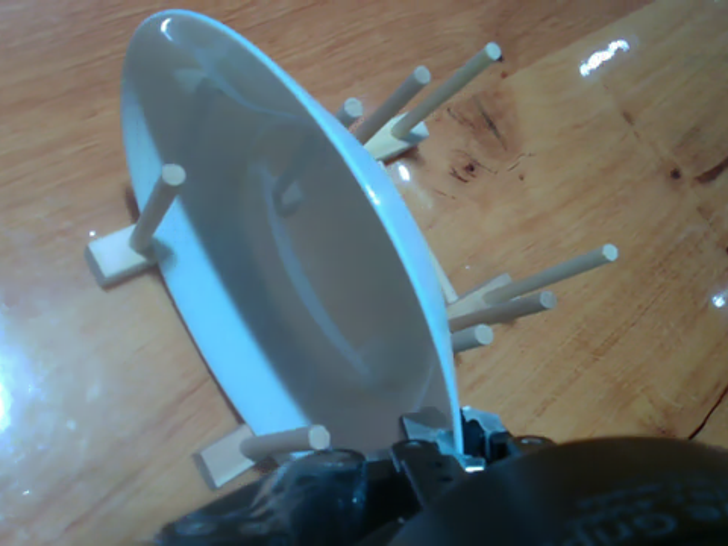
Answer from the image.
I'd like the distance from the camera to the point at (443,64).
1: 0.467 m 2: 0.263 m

1

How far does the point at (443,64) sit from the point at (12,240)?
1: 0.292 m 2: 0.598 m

1

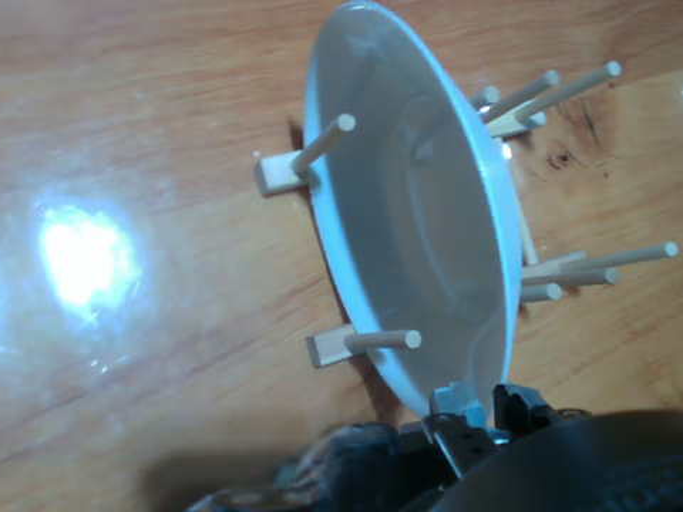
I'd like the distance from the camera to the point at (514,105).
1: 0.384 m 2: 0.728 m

1

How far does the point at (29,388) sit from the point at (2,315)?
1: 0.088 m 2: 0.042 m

2

